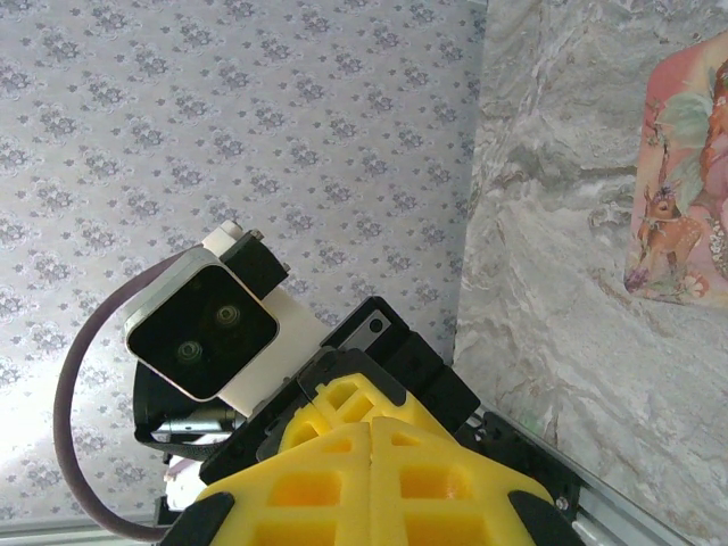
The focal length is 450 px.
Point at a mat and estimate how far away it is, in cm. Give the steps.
Position in the image: (683, 193)
Edge pixels: (675, 54), (675, 302)
Span in the image = 302 - 54 = 248 px
Actual span ≈ 17.8 cm
Distance from the camera = focal length · actual span / span in the image = 450 · 17.8 / 248 = 32.3 cm
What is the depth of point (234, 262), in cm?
14.9
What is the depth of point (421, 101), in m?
0.81
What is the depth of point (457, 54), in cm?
82.5
